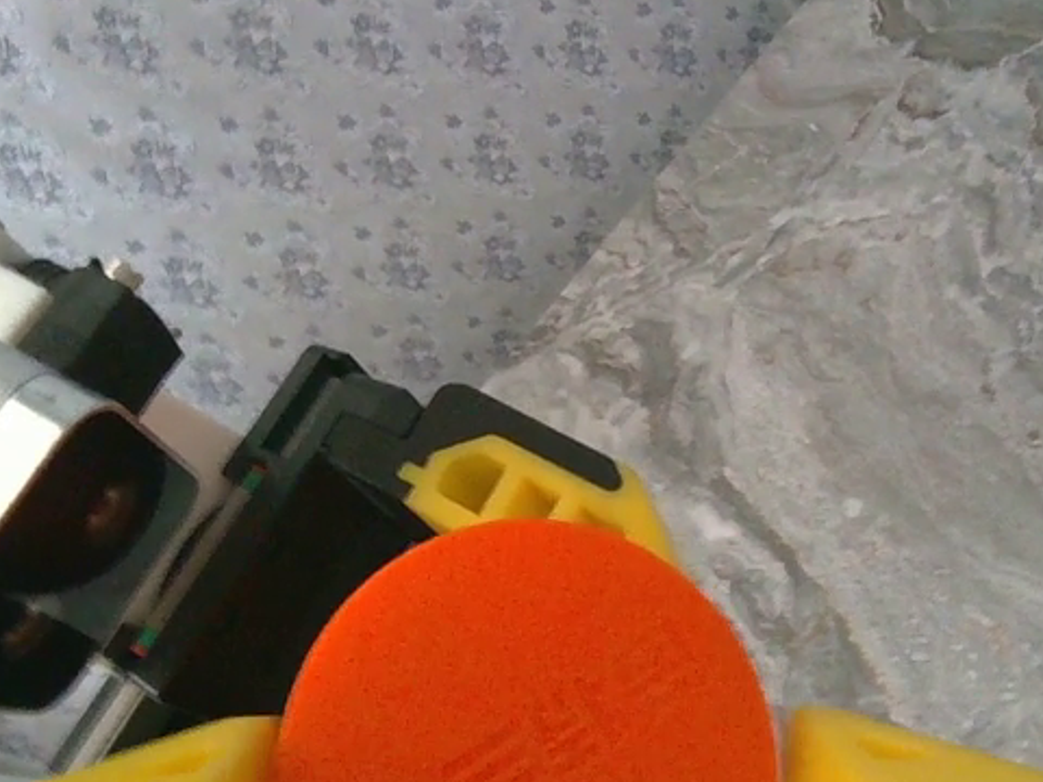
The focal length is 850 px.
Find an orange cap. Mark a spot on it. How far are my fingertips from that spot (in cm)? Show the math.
Where the fingertips would meet: at (534, 754), depth ≈ 9.3 cm
Orange cap: at (529, 757), depth ≈ 8.0 cm
Ahead = object depth - fingertip depth = 8.0 - 9.3 = -1.3 cm
Right of the fingertips ≈ -0.1 cm
Down from the fingertips ≈ -0.5 cm
Distance = √(ahead² + right² + down²) = √((-1.3)² + (-0.1)² + (-0.5)²) = 1.4 cm
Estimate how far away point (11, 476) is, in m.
0.10
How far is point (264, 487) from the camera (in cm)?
16.3
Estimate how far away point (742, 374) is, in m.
0.52
